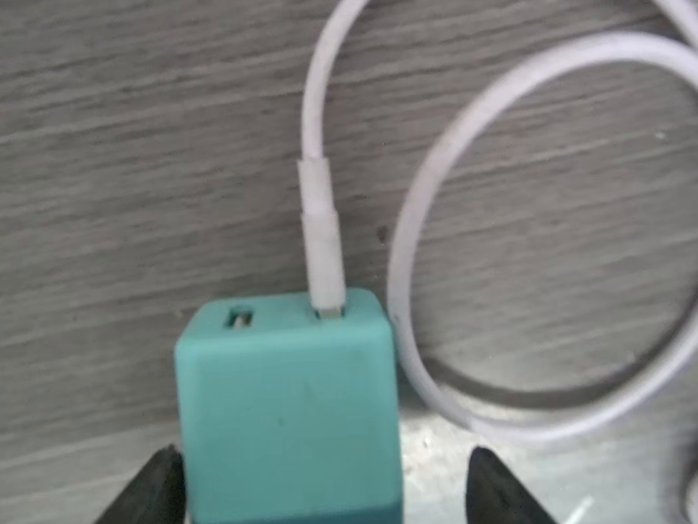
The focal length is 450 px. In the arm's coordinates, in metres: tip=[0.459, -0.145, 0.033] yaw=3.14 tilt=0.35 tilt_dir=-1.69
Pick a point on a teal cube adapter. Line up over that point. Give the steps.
Teal cube adapter: pixel (286, 428)
Where the gripper would land: (315, 477)
Gap right in the picture: about -0.005 m
Gap up in the picture: about 0.022 m
Picture right, in the arm's axes = (cos(yaw), sin(yaw)) = (cos(3.14), sin(3.14)) = (-1.000, 0.002)
Picture up, in the arm's axes = (-sin(yaw), cos(yaw)) = (-0.002, -1.000)
Move = gap right * picture right + gap up * picture up = -0.005 * (-1.000, 0.002) + 0.022 * (-0.002, -1.000) = (0.005, -0.022) m
New position = tip + move = (0.459, -0.145) + (0.005, -0.022) = (0.464, -0.167) m
Distance to move = sqrt(0.005^2 + (-0.022)^2) = 0.023 m
Lined up before the move (within 0.02 m)? 0.023 >= 0.02, so no
